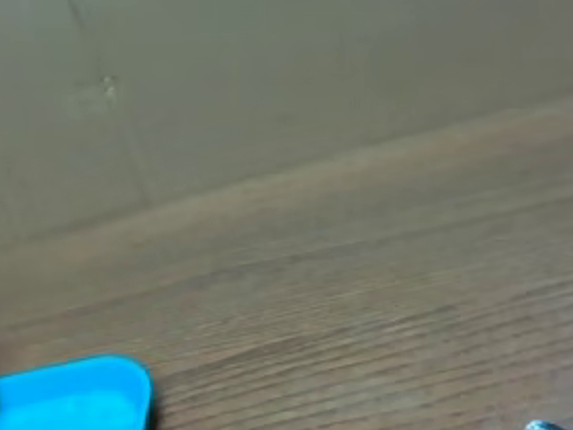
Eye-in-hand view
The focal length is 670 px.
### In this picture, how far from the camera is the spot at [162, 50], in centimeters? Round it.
58 centimeters

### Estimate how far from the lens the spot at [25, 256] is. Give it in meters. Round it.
0.62 meters

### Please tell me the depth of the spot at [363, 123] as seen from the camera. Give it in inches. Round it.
24 inches

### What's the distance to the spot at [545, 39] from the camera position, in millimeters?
580 millimeters

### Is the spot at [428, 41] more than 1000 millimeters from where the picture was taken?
No

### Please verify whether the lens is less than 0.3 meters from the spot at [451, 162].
No

